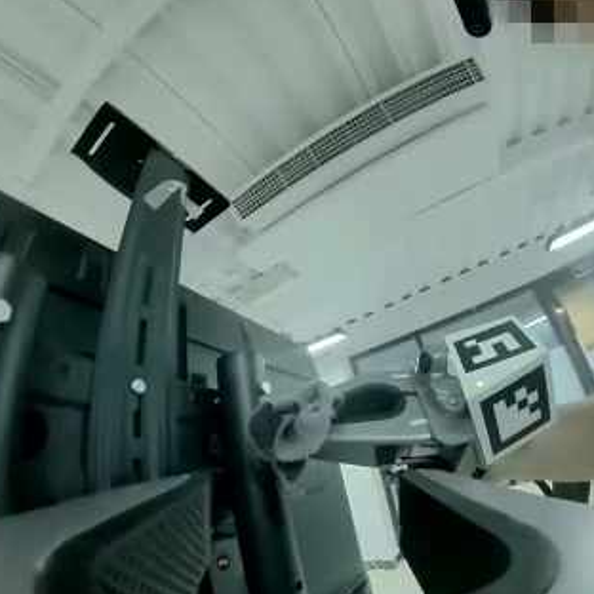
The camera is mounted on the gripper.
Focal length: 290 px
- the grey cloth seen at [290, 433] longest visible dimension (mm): 71
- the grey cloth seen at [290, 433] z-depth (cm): 20
